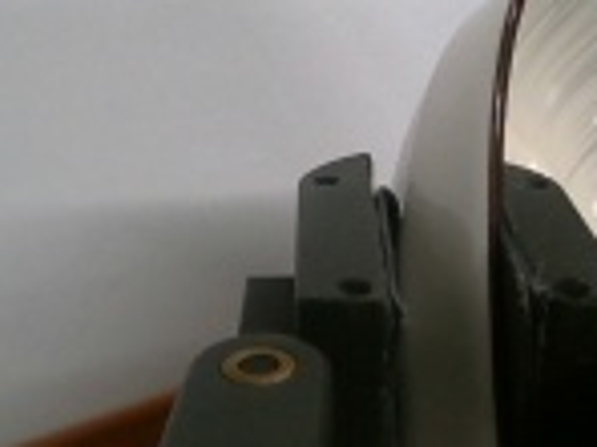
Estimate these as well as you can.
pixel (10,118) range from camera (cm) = 15.8
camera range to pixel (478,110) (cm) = 9.8
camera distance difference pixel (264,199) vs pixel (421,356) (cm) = 11.8
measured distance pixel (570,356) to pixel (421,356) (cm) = 1.7
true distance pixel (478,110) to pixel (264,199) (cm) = 11.4
